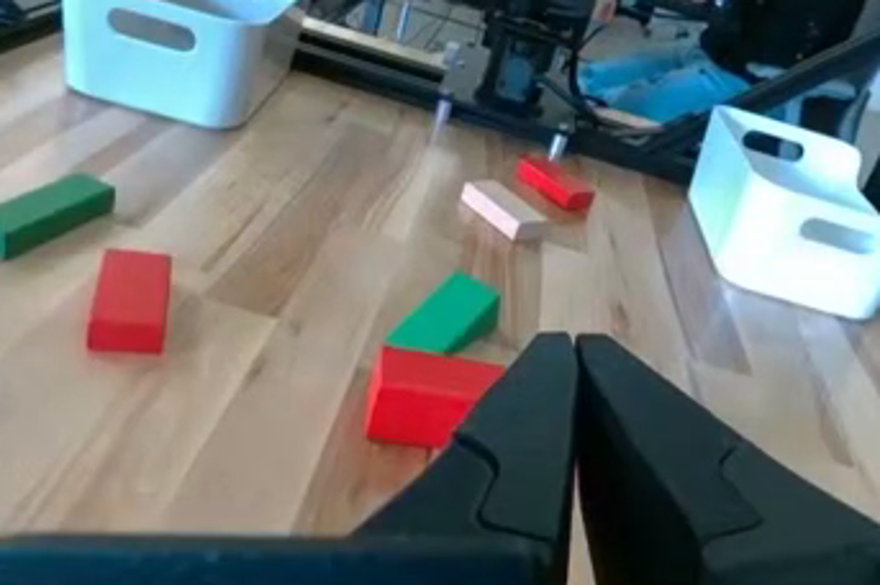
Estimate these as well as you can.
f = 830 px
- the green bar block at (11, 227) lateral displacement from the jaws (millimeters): 248 to the left
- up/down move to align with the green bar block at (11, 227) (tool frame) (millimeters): 76 down
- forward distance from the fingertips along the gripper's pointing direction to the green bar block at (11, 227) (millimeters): 272
